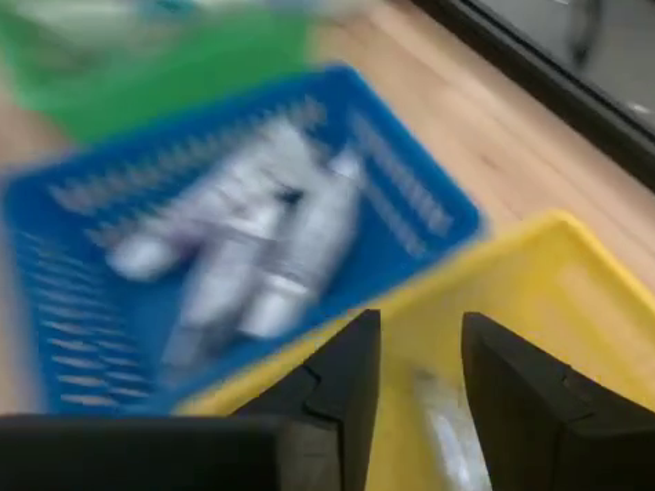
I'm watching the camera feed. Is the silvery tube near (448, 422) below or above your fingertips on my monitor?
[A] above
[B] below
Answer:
[B]
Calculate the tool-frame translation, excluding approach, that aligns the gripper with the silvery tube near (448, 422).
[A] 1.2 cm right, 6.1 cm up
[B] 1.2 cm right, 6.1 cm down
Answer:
[B]
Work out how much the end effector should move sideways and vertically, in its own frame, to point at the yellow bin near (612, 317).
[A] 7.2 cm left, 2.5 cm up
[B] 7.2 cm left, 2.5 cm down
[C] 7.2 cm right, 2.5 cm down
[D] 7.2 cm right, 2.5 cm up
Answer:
[C]
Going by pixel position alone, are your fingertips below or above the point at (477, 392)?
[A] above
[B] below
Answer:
[A]
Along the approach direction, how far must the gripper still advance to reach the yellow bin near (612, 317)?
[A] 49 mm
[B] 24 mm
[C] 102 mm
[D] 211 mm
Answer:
[A]
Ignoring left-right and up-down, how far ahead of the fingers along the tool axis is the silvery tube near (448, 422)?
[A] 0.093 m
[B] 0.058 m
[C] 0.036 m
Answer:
[C]
